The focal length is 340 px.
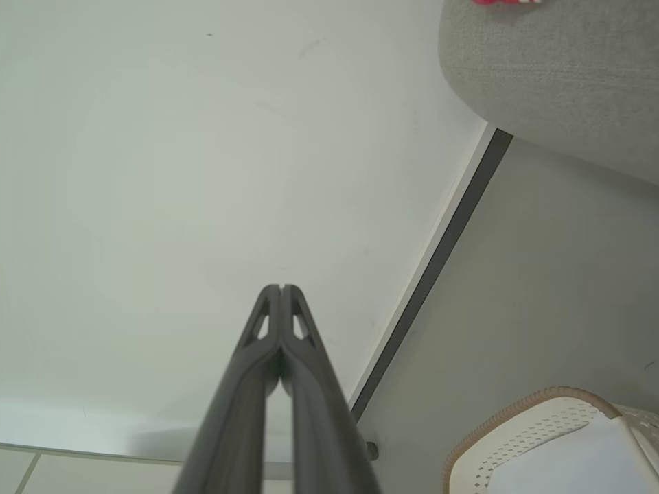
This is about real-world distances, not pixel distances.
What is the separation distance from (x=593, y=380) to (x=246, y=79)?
0.693m

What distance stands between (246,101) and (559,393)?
60.7 cm

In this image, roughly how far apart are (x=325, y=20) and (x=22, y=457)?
112.2 centimetres

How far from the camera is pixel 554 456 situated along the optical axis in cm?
44.8

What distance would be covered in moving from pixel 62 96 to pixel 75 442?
101.0cm

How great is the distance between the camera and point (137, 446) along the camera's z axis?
0.984 meters

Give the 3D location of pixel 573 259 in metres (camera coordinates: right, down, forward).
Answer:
(0.370, 0.020, 0.550)

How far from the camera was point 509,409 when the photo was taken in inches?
16.78

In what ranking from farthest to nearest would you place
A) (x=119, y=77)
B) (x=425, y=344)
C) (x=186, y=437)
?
(x=186, y=437) > (x=425, y=344) > (x=119, y=77)

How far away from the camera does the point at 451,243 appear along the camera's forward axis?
31.50 inches

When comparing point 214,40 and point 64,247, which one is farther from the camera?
point 64,247

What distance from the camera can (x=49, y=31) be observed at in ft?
1.579

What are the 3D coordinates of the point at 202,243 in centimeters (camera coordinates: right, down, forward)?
(-27.5, -0.8, 69.8)

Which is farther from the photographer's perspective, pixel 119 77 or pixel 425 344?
pixel 425 344

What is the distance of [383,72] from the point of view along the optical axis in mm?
612

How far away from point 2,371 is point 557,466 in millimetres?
1222

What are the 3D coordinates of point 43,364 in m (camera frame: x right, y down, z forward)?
(-0.762, 0.312, 0.769)

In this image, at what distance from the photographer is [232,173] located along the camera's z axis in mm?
641

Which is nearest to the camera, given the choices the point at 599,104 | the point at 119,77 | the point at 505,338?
the point at 599,104

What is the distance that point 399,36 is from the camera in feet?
1.936

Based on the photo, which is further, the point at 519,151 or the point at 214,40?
the point at 519,151

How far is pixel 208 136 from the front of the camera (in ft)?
1.977

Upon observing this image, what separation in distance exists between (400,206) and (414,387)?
0.456 meters
